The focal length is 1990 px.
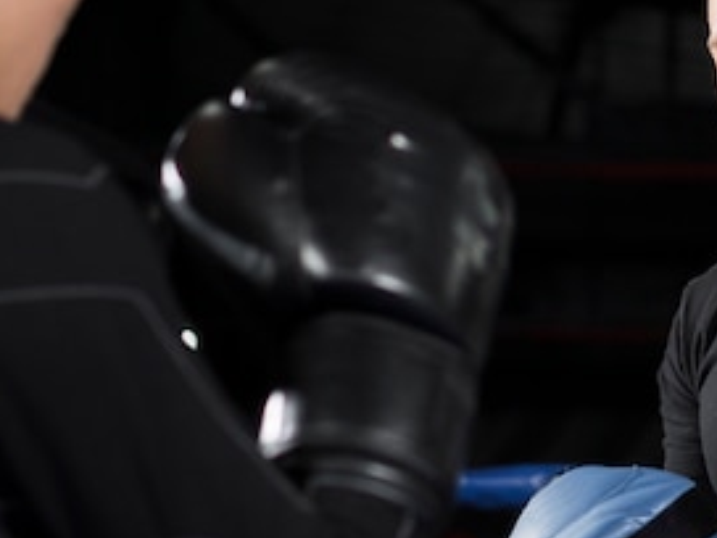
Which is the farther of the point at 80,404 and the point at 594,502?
the point at 594,502

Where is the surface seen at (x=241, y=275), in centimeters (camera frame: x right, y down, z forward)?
(-6, 0, 105)

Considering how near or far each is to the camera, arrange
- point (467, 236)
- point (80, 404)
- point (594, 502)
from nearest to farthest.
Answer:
point (80, 404)
point (467, 236)
point (594, 502)

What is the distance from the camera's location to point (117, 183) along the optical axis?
101 cm

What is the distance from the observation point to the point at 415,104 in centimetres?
109

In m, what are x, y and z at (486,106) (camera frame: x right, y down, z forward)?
(0.63, -0.80, 9.85)

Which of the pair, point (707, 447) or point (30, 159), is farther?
point (707, 447)

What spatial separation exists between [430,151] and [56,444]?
0.93ft

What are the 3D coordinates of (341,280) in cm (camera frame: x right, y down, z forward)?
(-1, 1, 102)

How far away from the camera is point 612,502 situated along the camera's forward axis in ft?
5.62

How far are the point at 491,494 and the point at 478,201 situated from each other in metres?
1.73

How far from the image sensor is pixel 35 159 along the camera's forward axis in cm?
93

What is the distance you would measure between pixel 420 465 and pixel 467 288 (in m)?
0.10

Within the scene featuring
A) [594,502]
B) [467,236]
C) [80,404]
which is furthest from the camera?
[594,502]

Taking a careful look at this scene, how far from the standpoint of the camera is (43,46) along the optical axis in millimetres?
1040

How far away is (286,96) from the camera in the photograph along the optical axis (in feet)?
3.64

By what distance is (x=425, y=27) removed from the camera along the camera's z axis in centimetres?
870

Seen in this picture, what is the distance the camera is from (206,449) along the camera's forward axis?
91 cm

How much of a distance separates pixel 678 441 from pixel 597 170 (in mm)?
5140

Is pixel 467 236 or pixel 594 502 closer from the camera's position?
pixel 467 236

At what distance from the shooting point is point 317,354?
104cm

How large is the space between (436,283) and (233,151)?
0.43 ft

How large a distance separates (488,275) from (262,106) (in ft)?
0.54
